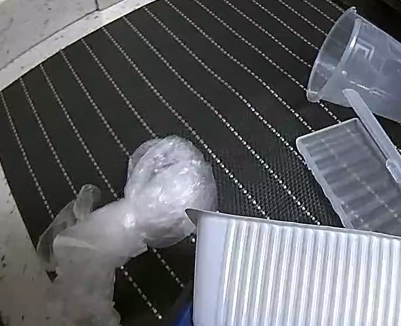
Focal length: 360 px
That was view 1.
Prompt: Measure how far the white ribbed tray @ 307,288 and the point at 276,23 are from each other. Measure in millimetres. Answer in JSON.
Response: {"estimate_mm": 243}

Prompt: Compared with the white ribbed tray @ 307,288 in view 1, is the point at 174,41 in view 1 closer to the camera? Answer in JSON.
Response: {"estimate": false}

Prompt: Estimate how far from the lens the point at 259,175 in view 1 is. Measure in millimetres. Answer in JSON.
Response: {"estimate_mm": 211}

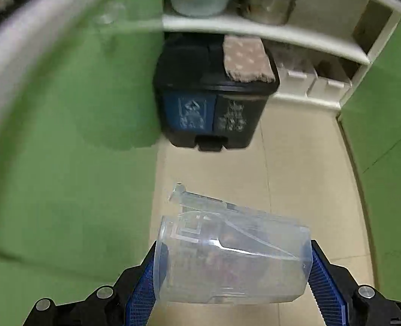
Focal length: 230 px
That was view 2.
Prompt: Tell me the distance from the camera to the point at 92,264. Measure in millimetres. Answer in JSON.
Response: {"estimate_mm": 315}

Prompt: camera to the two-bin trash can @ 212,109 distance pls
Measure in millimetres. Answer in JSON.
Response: {"estimate_mm": 788}

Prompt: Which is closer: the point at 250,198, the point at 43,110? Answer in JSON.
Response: {"estimate": "point at 43,110"}

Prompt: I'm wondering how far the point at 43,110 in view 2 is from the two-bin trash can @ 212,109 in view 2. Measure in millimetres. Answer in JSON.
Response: {"estimate_mm": 636}

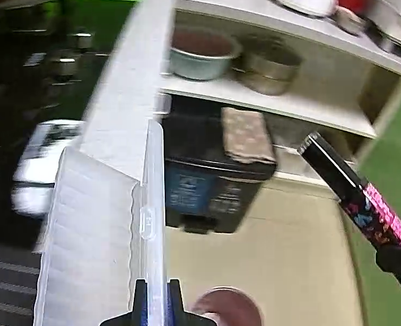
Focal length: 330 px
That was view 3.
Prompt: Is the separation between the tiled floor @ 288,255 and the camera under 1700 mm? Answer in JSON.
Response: {"estimate": true}

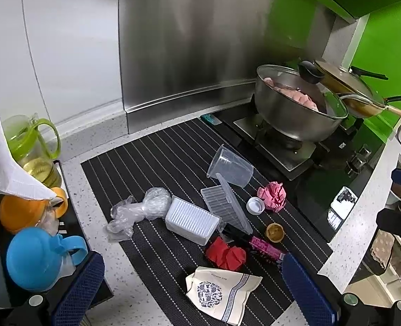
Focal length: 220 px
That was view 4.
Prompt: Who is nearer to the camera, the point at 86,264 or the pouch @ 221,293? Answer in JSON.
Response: {"estimate": "point at 86,264"}

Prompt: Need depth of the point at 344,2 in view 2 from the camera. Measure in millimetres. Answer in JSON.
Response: {"estimate_mm": 793}

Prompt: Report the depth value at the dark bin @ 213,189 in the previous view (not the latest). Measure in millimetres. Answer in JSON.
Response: {"estimate_mm": 1100}

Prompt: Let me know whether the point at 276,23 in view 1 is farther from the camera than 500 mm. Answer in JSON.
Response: {"estimate": false}

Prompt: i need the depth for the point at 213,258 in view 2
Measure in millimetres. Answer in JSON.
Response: {"estimate_mm": 86}

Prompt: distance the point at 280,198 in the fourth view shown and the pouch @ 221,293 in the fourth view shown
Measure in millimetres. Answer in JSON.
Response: {"estimate_mm": 193}

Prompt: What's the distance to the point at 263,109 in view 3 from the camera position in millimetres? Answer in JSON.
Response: {"estimate_mm": 1211}

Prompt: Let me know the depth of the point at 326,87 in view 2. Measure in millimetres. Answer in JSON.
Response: {"estimate_mm": 995}

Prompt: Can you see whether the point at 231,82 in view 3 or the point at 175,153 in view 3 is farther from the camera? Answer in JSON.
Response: {"estimate": "point at 231,82 in view 3"}

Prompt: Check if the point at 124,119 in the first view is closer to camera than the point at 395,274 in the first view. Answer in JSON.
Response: {"estimate": false}

